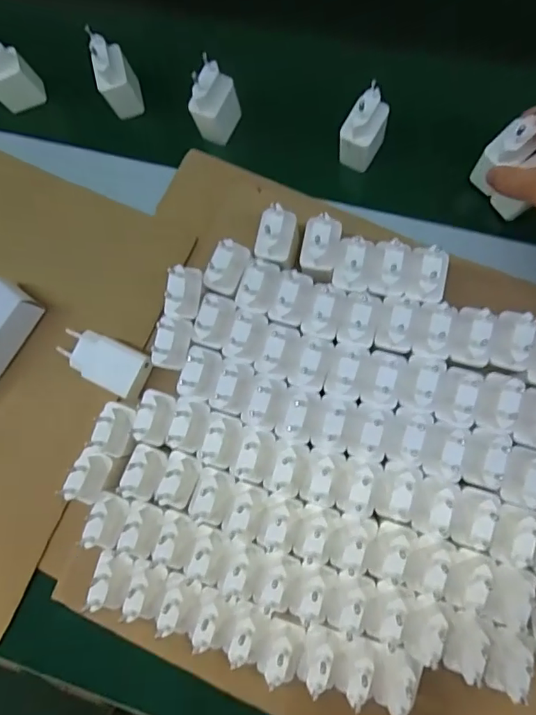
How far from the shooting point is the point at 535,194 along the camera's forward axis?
13.58 inches

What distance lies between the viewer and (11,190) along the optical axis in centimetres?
58.0

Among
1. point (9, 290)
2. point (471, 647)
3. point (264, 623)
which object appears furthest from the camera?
point (9, 290)

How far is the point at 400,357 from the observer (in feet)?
1.188

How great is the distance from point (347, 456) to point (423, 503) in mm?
61

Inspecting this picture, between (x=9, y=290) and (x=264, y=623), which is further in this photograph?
(x=9, y=290)

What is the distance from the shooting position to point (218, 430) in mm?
354

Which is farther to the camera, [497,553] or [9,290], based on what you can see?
[9,290]

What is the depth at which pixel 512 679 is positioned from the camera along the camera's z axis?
0.316 meters

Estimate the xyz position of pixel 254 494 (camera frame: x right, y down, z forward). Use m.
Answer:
(-0.010, 0.101, 0.364)

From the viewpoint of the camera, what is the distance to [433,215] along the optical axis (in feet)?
1.537

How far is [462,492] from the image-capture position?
0.348m

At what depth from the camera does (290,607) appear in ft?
1.159

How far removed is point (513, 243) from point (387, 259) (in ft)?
0.440

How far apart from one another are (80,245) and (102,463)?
37.3cm

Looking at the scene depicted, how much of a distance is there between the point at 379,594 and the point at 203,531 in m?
0.132

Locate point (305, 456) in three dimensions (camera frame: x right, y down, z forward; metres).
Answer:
(0.028, 0.073, 0.364)

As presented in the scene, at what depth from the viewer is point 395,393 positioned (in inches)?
14.21

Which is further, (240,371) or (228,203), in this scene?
(228,203)

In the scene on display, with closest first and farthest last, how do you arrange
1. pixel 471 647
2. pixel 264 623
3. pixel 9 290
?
pixel 471 647
pixel 264 623
pixel 9 290

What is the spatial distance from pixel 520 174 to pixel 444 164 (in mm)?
119

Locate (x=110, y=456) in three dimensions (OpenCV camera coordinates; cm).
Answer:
(-12.0, 7.6, 37.9)

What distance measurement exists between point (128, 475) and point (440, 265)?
0.879 ft
